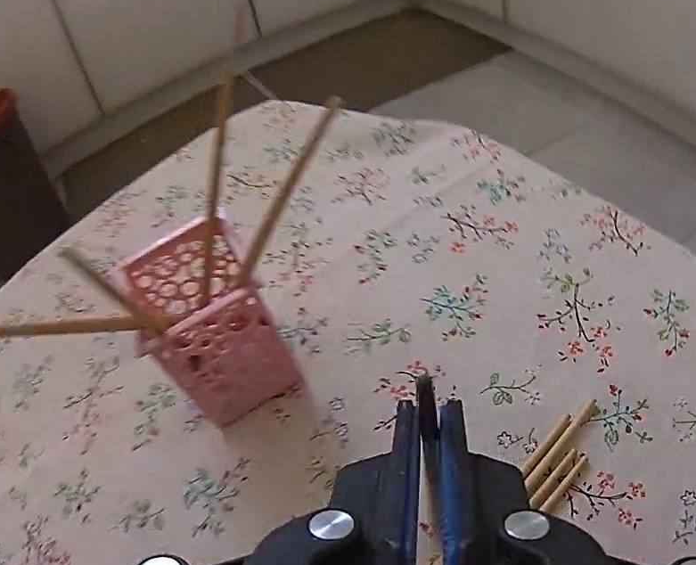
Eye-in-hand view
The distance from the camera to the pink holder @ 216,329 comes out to 28.4 cm.
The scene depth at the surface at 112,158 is 113.0 cm.
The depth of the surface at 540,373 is 32.0 cm.
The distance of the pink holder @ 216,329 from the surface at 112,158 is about 100.8 cm.
